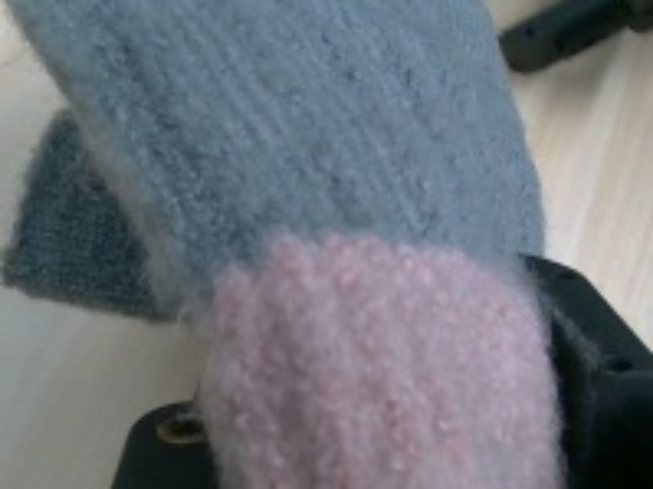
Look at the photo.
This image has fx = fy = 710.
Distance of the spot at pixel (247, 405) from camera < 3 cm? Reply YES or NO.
NO
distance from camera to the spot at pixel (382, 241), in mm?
78 mm
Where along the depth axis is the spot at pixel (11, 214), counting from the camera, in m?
0.193 m
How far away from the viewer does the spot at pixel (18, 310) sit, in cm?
18.2 cm
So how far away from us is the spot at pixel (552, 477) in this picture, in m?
0.075 m
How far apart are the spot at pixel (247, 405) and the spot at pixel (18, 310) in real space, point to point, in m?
0.135 m
